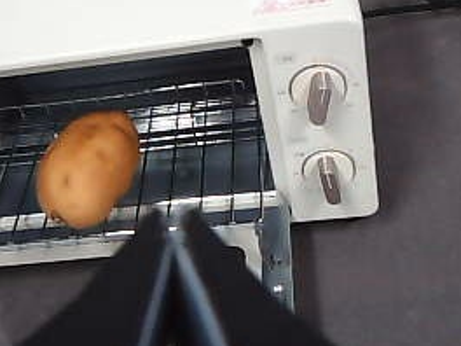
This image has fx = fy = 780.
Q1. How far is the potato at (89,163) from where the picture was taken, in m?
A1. 0.542m

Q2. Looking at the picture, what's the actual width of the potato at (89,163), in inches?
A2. 2.4in

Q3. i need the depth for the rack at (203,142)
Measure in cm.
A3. 65.2cm

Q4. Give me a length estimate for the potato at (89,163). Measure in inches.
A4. 3.6in

